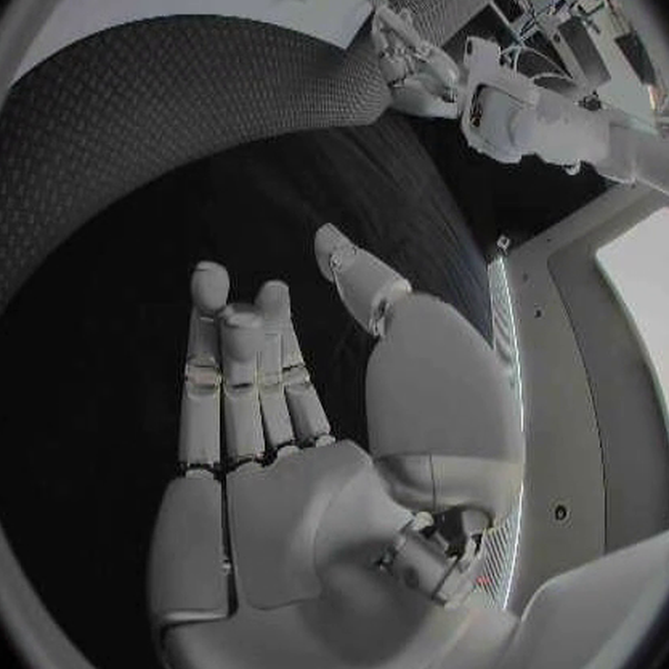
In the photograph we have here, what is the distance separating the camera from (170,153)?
162mm

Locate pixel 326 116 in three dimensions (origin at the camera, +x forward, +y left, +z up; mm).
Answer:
(369, 18, 370)

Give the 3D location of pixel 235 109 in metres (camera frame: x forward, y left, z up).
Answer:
(0.188, 0.120, 0.213)

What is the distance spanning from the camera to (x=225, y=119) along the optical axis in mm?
189

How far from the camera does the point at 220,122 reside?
0.187m

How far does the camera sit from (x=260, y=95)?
0.198 metres

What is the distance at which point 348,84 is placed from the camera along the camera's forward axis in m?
0.311

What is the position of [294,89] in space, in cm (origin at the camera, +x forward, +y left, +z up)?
(23.0, 5.9, 28.2)

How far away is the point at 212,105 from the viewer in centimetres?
15.7

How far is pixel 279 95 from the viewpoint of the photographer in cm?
22.2

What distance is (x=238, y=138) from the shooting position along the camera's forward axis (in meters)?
0.236

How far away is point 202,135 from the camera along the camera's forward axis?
0.182 meters
